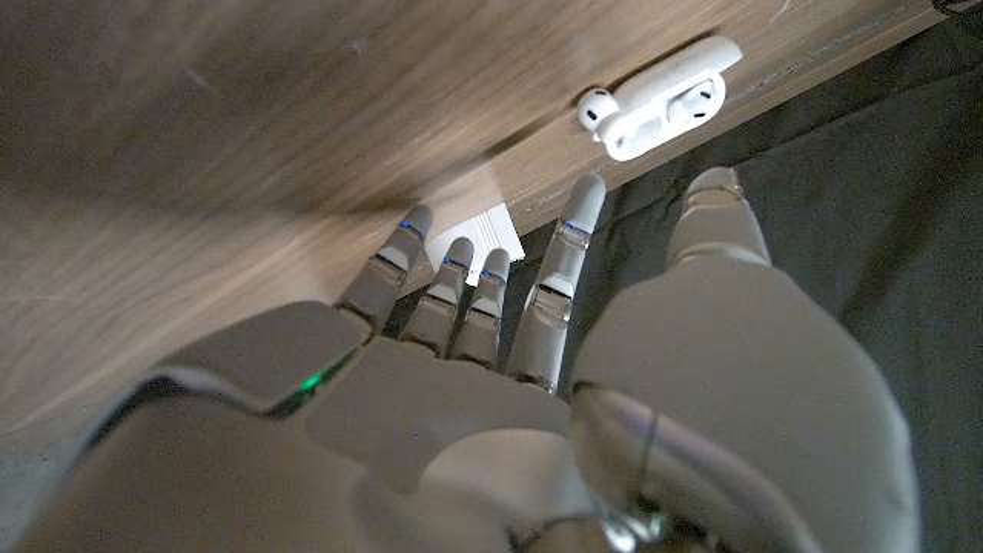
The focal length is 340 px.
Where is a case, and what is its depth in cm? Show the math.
Location: (662, 94)
Opposite edges: (591, 133), (721, 74)
Span in the image = sqrt((721 - 591)**2 + (133 - 74)**2) = 143 px
Actual span ~ 6.7 cm
Distance = focal length * actual span / span in the image = 340 * 6.7 / 143 = 15.9 cm
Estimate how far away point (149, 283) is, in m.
0.135
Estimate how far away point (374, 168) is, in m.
0.130
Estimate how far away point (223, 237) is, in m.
0.127
